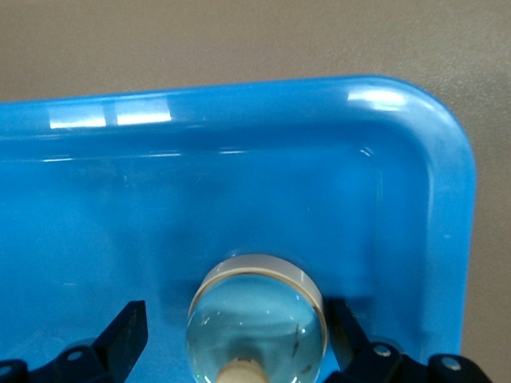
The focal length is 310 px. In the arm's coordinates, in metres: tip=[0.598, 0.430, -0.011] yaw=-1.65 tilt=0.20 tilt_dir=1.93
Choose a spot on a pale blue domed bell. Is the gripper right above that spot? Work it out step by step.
Pale blue domed bell: pixel (257, 323)
Where the gripper would land: (236, 305)
Error right in the picture ≈ 0.018 m
Error up in the picture ≈ 0.021 m, ignoring height (the point only appears below the landing spot because of the viewpoint)
Picture right, in the arm's axes = (cos(yaw), sin(yaw)) = (cos(-1.65), sin(-1.65)) = (-0.079, -0.997)
Picture up, in the arm's axes = (-sin(yaw), cos(yaw)) = (0.997, -0.079)
Move = error right × picture right + error up × picture up = 0.018 × (-0.079, -0.997) + 0.021 × (0.997, -0.079) = (0.020, -0.020) m
Goal = tip + move = (0.598, 0.430) + (0.020, -0.020) = (0.618, 0.410) m
Length of the move = √(0.020² + (-0.020)²) = 0.028 m
Lined up (within 0.02 m)? 0.028 ≥ 0.02, so no
